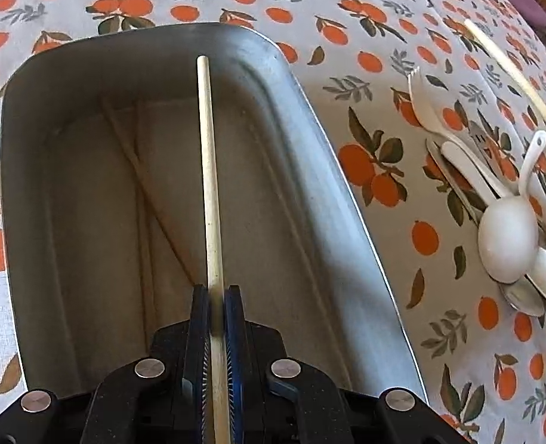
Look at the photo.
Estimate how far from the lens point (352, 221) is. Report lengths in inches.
5.4
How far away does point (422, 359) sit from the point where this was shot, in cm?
17.8
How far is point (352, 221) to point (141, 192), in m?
0.100
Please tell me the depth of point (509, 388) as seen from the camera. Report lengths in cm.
18.7
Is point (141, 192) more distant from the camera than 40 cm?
no
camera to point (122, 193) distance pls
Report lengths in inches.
6.5
